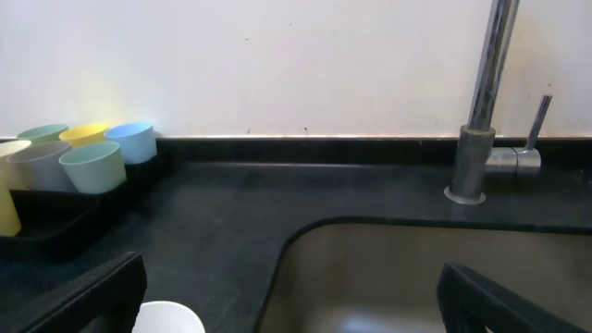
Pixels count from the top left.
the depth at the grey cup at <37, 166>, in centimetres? 41.5
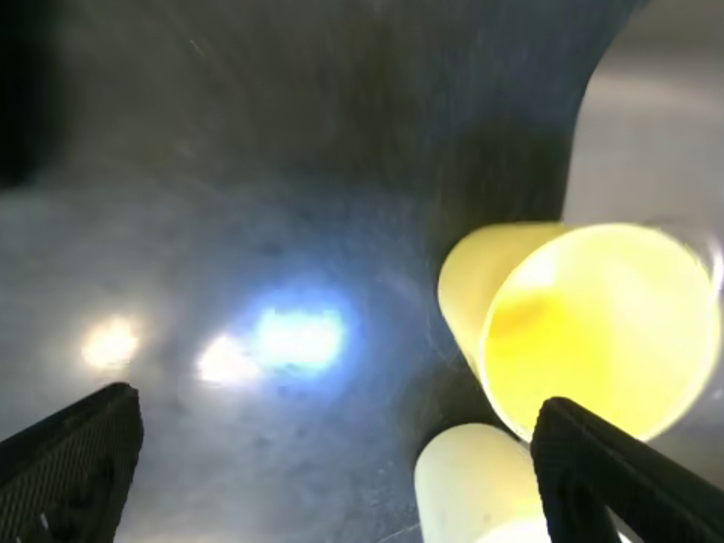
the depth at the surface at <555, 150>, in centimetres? 25.7
